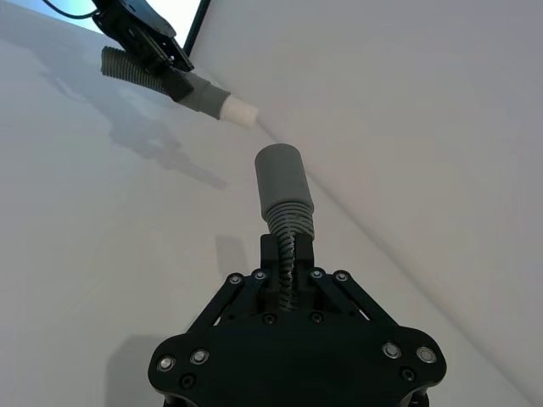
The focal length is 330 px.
* **point (x=326, y=220) depth from viewpoint (mm):** 522
* **range to point (x=54, y=180) (mm):** 332
* **camera depth of point (x=180, y=301) (mm):** 285
